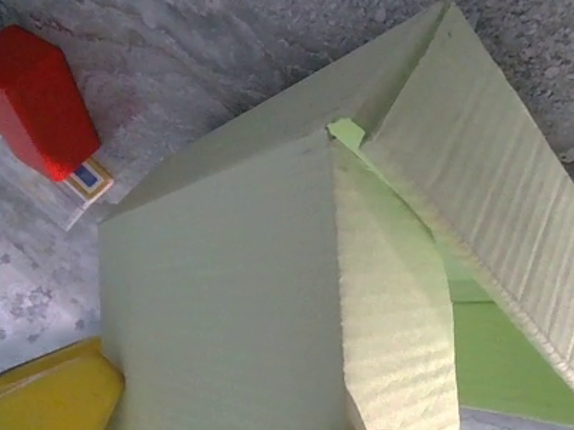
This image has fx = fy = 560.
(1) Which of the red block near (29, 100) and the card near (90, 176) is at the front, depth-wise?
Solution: The red block is closest.
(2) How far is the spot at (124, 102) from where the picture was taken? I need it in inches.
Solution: That's 9.7 inches.
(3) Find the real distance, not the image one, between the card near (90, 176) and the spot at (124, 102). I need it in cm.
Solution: It's about 8.0 centimeters.
